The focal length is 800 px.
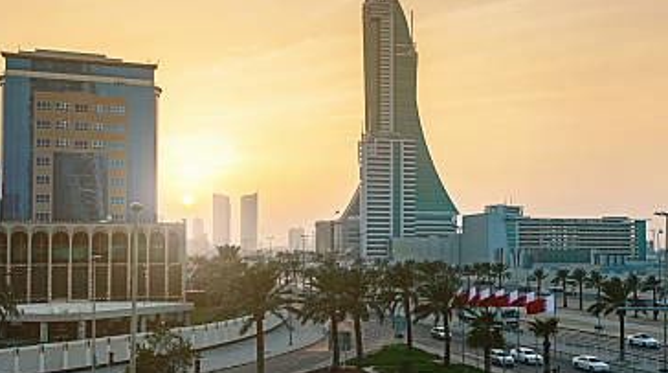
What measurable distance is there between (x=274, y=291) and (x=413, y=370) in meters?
19.1

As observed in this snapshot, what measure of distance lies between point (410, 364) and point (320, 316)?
30.5 ft

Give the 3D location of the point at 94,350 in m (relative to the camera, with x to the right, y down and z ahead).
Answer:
(-22.59, 15.51, 78.03)

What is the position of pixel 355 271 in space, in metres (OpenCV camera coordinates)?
(2.05, 7.96, 75.11)

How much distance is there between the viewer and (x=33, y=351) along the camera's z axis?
77.4 meters

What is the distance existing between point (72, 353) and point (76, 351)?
439mm

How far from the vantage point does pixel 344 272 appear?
7507 cm

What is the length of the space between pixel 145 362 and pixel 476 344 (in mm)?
28452

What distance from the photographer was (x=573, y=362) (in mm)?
78569

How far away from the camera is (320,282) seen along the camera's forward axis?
72800 mm

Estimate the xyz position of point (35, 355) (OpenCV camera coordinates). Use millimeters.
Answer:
(-27801, 15831, 77488)

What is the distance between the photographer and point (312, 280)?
7492 centimetres

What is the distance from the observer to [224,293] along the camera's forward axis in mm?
64413

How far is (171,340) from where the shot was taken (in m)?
56.5

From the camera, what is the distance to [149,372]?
5406 centimetres

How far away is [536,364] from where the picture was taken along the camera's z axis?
79.1 m
